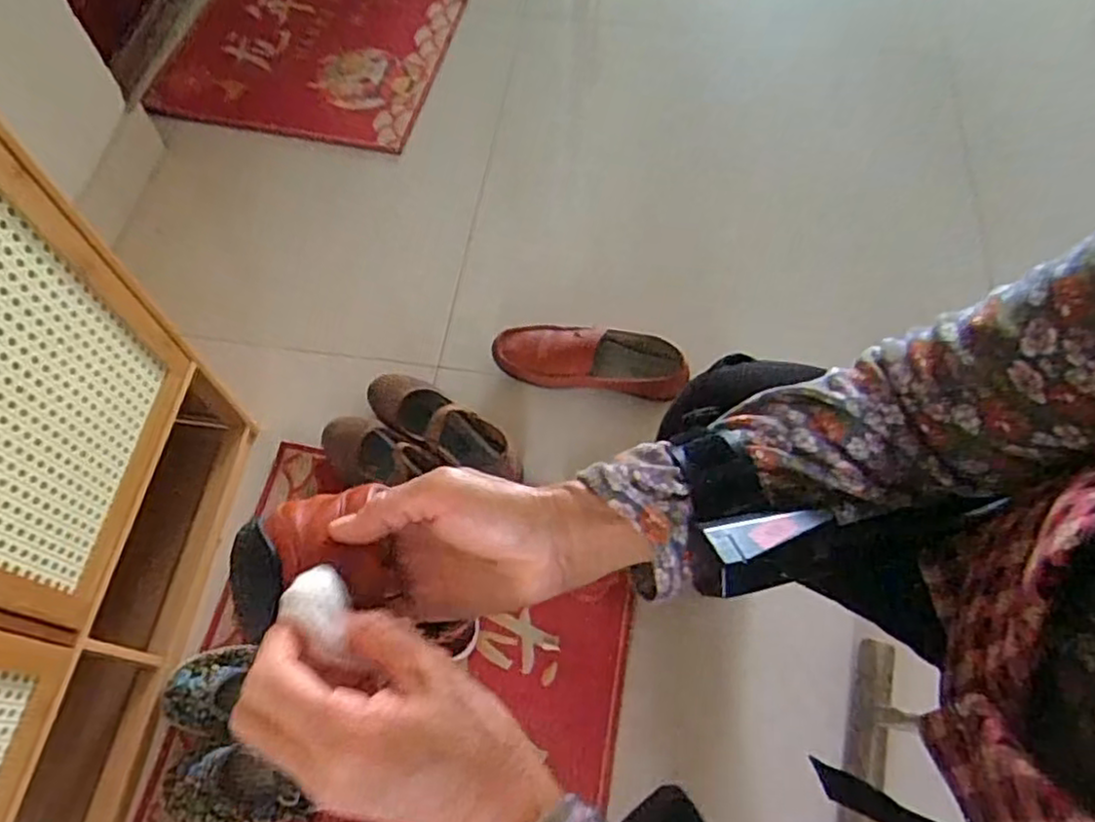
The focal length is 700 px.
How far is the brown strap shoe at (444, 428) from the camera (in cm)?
89.6
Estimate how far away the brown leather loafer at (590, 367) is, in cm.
94.3
